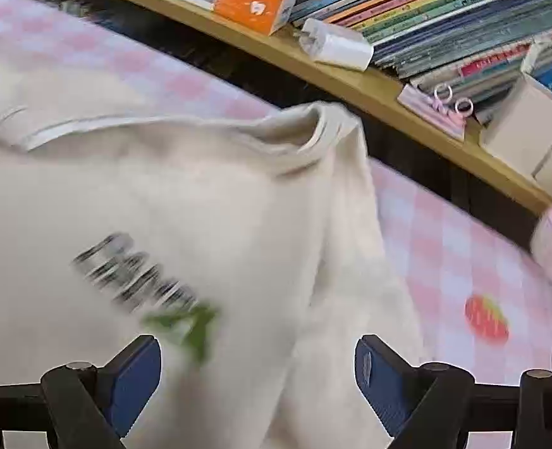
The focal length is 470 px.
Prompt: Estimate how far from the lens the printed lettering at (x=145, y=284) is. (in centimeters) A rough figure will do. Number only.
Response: 20

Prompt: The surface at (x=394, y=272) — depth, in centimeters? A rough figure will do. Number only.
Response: 27

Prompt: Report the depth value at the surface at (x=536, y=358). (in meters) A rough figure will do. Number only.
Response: 0.26

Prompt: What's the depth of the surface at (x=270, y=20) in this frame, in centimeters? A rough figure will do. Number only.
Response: 37

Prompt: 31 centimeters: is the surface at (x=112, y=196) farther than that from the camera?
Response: Nope.

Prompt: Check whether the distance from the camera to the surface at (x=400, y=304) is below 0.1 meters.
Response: Nope.

